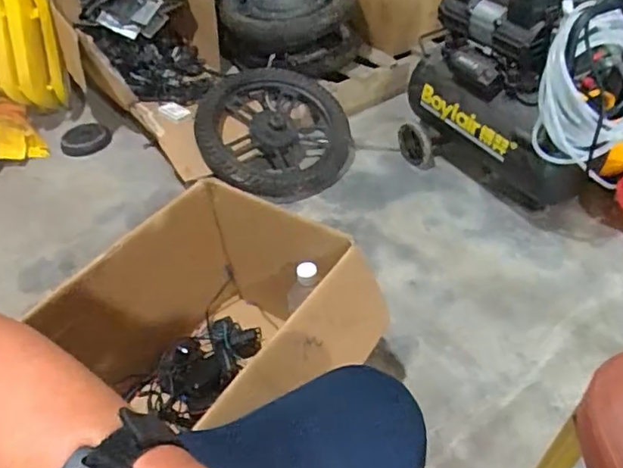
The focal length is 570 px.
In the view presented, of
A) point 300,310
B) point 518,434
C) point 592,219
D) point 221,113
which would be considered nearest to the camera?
point 300,310

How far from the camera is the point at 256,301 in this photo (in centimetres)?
111.6

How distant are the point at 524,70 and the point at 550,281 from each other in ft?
1.377

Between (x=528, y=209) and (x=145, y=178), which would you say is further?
(x=145, y=178)

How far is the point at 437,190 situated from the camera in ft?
4.482

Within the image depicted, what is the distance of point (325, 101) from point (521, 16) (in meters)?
0.567

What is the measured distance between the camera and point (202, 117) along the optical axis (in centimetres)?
142.8

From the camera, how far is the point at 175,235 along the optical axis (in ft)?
3.287

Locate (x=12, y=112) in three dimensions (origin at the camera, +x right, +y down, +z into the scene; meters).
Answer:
(-0.778, -0.318, 1.507)

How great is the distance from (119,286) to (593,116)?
2.979ft

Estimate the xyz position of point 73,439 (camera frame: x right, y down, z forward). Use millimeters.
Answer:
(-120, 104, 297)

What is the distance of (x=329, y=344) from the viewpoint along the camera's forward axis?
771 millimetres

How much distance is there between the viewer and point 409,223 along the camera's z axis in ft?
4.343

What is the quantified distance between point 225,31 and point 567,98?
965 millimetres

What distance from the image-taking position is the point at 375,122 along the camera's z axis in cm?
156.3

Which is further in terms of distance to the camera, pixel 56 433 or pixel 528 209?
pixel 528 209

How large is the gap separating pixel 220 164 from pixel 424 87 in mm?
515

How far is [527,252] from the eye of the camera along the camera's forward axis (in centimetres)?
123.6

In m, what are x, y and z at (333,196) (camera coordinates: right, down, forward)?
(0.054, -0.091, 1.368)

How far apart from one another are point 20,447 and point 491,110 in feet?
3.643

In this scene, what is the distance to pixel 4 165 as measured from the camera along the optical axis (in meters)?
1.501

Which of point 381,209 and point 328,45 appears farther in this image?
point 328,45

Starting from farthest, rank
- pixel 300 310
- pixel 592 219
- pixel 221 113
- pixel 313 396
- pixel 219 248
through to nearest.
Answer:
pixel 221 113, pixel 592 219, pixel 219 248, pixel 300 310, pixel 313 396
